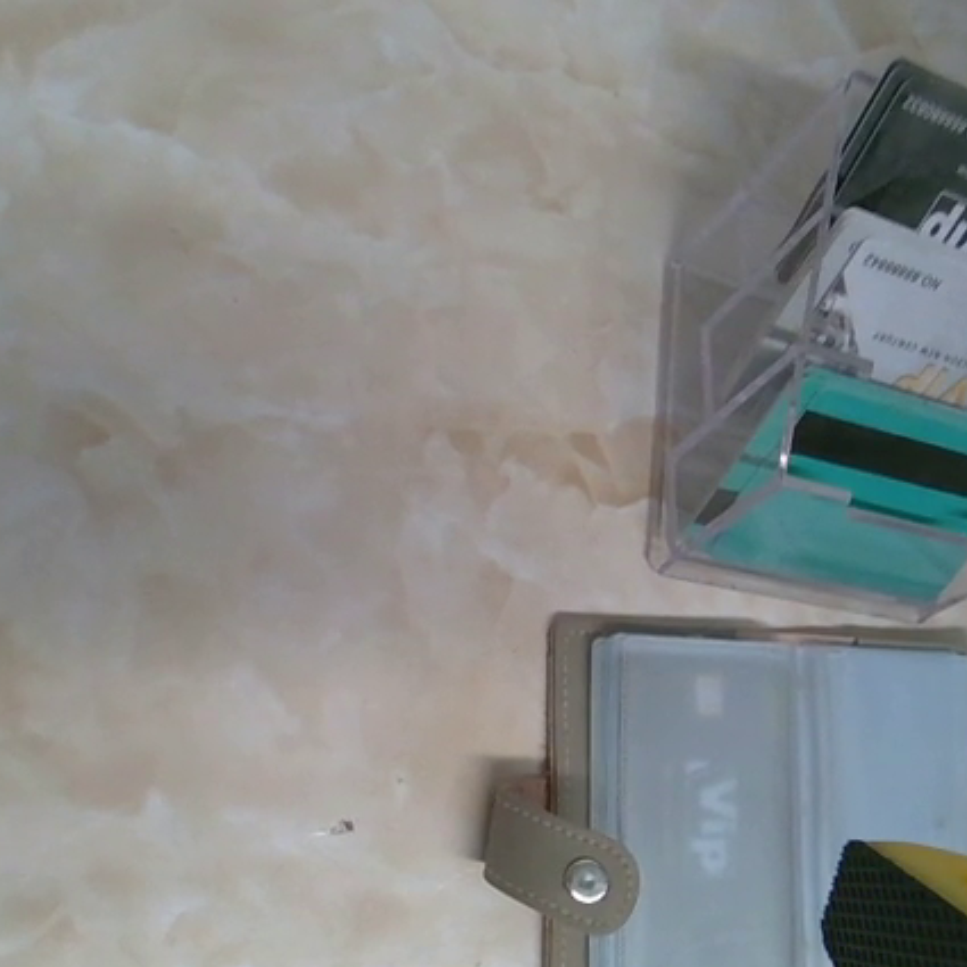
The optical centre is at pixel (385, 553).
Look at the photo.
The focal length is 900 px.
What are the components, in cm, of the vector that starts at the fingertips and ends at the teal credit card? Use camera axes x forward, y right, z down.
(14.2, 14.1, -5.9)
